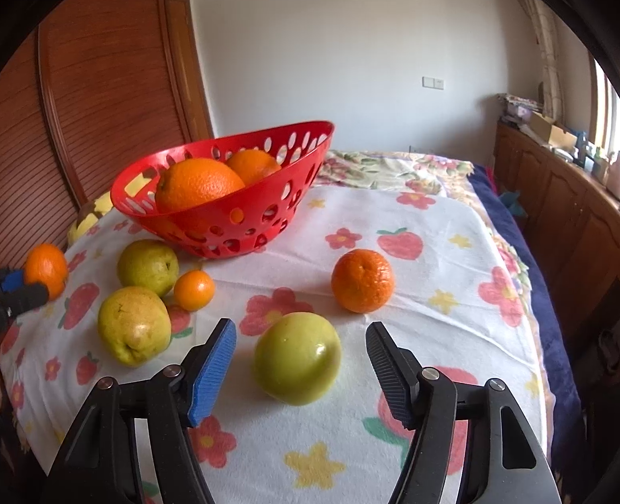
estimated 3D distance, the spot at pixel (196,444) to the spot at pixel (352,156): 1240 millimetres
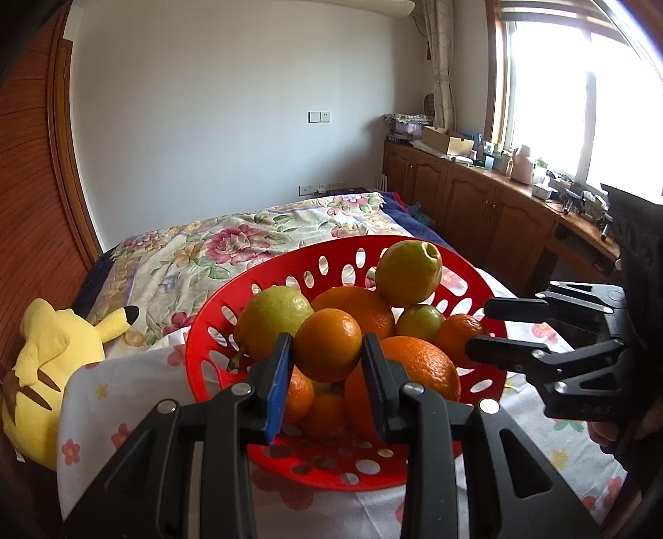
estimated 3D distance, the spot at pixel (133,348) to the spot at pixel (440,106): 2243 millimetres
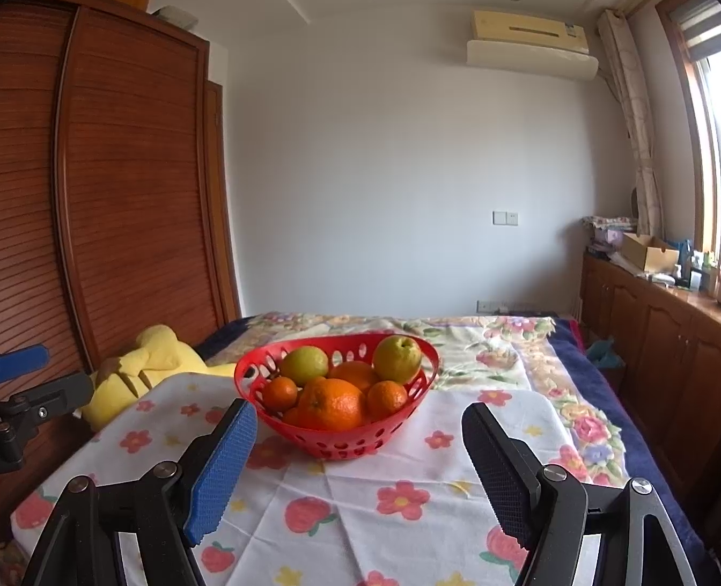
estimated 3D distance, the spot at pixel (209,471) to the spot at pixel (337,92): 2330 millimetres
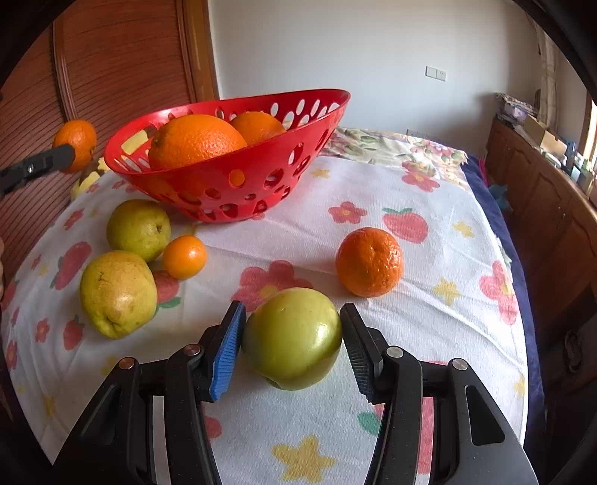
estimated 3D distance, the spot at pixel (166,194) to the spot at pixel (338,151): 921 millimetres
